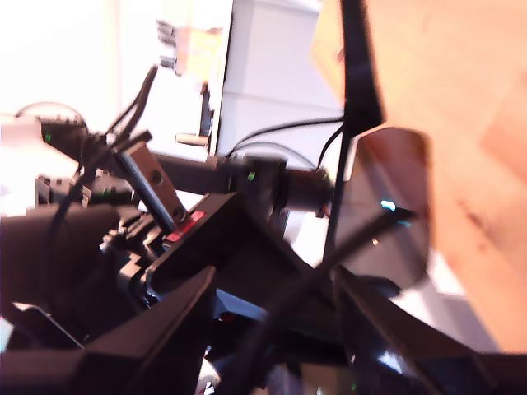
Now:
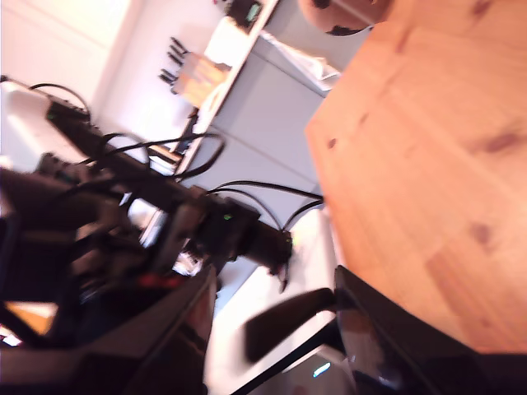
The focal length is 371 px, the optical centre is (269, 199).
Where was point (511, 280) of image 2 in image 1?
out of view
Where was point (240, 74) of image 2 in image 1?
[232, 27]
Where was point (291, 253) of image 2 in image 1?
[332, 190]
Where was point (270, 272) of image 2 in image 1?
[317, 216]
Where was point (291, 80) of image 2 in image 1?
[286, 13]
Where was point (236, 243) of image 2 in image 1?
[271, 198]
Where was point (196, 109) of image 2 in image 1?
[205, 84]
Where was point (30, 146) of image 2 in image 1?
[29, 174]
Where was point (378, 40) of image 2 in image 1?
out of view
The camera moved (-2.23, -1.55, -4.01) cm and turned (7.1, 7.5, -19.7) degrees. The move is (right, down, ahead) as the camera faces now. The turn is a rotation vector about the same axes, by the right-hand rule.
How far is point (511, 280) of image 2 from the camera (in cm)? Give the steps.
Match in image 1: out of view, so can't triangulate
Depth: about 25.2 cm
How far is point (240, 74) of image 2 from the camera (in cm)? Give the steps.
Match in image 1: (232, 27)
Lens distortion: small
Corrected for the turn = (232, 27) rotated by (-7.1, -7.5, 19.7) degrees = (237, 67)
Parallax in y = 67 - 74 = -7 px, too small to triangulate
Depth: about 276.0 cm
